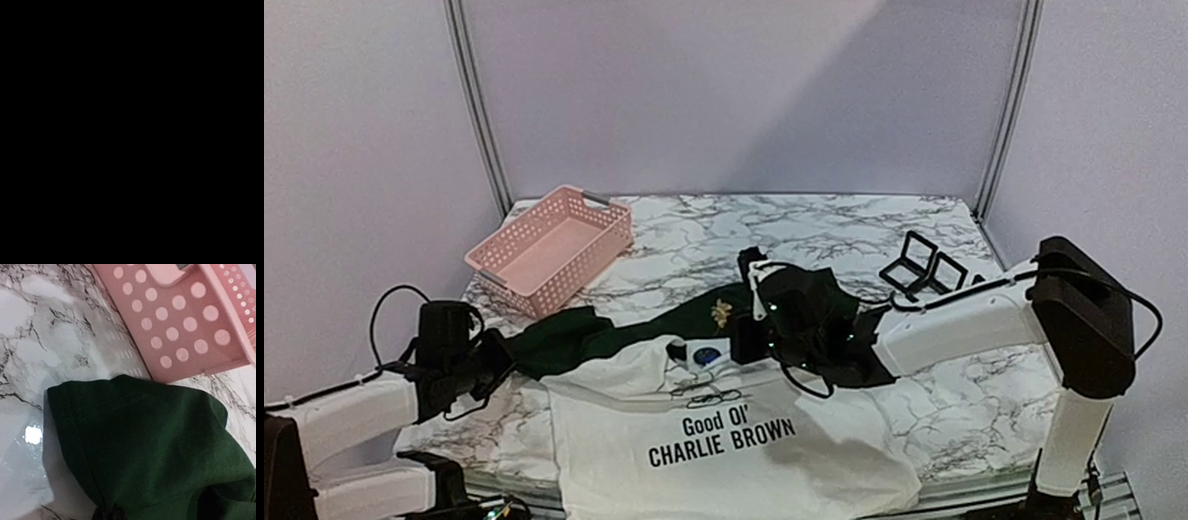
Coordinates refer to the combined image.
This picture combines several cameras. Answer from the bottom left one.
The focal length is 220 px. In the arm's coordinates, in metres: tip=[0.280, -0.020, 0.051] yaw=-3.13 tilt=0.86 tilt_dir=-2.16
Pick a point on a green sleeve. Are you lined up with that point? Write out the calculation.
Green sleeve: pixel (163, 469)
Going straight down, the gripper lands at: (100, 512)
Error right in the image ≈ 0.039 m
Error up in the image ≈ 0.020 m
Image right, in the arm's axes = (cos(yaw), sin(yaw)) = (cos(-3.13), sin(-3.13)) = (-1.000, -0.012)
Image up, in the arm's axes = (-sin(yaw), cos(yaw)) = (0.012, -1.000)
Move = error right × image right + error up × image up = 0.039 × (-1.000, -0.012) + 0.020 × (0.012, -1.000) = (-0.039, -0.020) m
Goal = tip + move = (0.280, -0.020) + (-0.039, -0.020) = (0.241, -0.040) m
Length of the move = √((-0.039)² + (-0.020)²) = 0.044 m
Lined up (within 0.02 m)? 0.044 ≥ 0.02, so no
